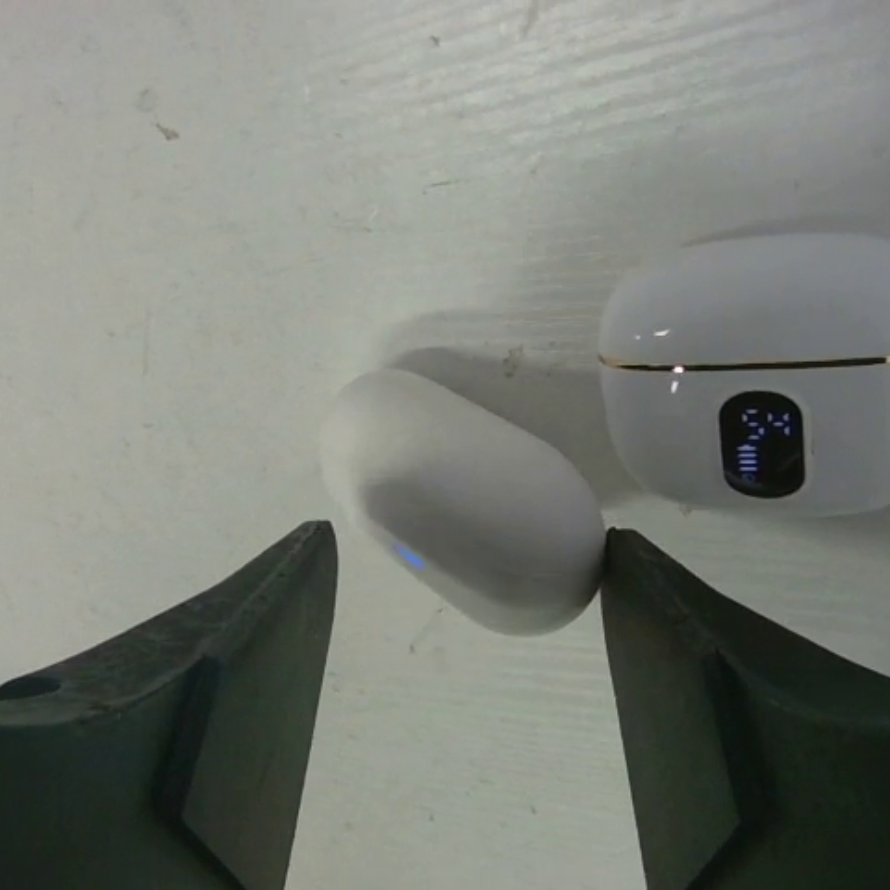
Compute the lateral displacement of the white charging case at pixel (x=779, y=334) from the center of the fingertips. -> 0.047 m to the right
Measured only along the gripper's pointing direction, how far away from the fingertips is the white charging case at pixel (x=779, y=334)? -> 0.005 m
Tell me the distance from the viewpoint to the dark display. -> 0.122 m
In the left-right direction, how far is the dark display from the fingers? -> 0.045 m to the right
